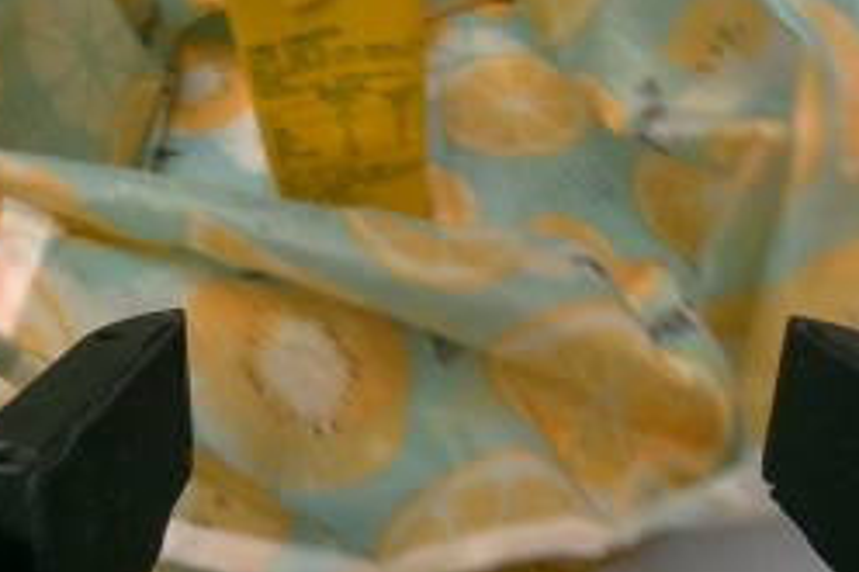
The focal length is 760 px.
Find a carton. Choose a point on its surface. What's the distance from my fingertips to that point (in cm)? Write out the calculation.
Where the fingertips would meet: at (463, 338), depth: about 11.2 cm
Carton: at (320, 43), depth: about 15.7 cm
Forward = object depth - fingertip depth = 15.7 - 11.2 = 4.5 cm
Right of the fingertips: about -2.6 cm
Down from the fingertips: about -5.9 cm
Distance = sqrt(forward^2 + right^2 + down^2) = sqrt(4.5^2 + (-2.6)^2 + (-5.9)^2) = 7.9 cm
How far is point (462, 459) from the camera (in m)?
0.14
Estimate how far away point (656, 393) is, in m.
0.13
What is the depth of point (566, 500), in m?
0.12
